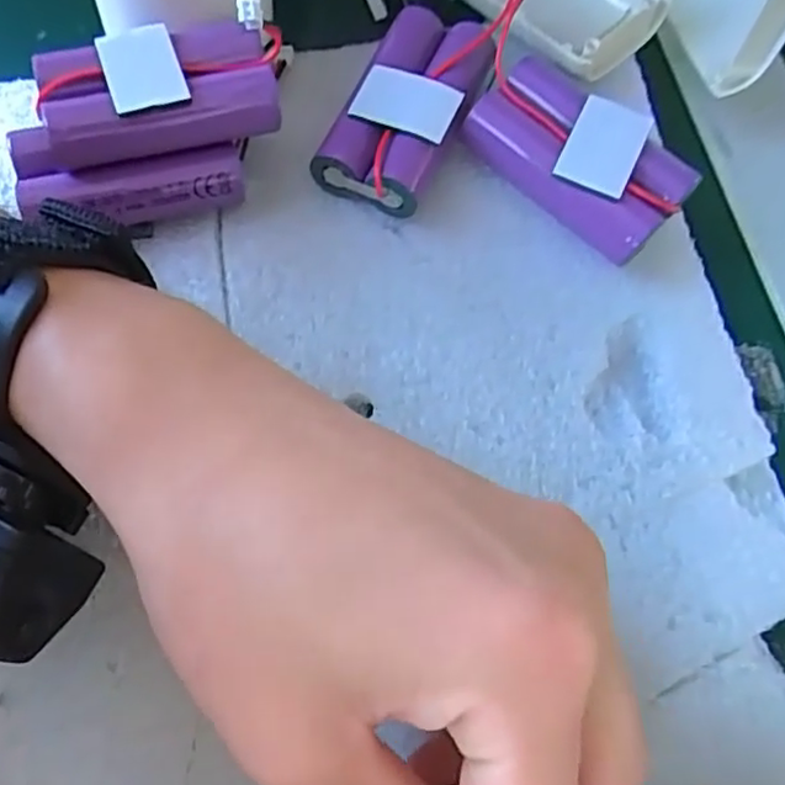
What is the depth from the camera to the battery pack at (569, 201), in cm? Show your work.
Opposite edges: (487, 90), (662, 223)
Physical size across the view: about 6.7 cm
Apparent size = sqrt((662 - 487)^2 + (223 - 90)^2) = 220 px
Focal length: about 750 px
Distance = focal length * physical size / apparent size = 750 * 6.7 / 220 = 22.8 cm
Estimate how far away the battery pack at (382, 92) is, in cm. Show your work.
Opposite edges: (463, 21), (361, 201)
Physical size across the view: about 6.5 cm
Apparent size = sqrt((463 - 361)^2 + (201 - 21)^2) = 207 px
Distance = focal length * physical size / apparent size = 750 * 6.5 / 207 = 23.6 cm
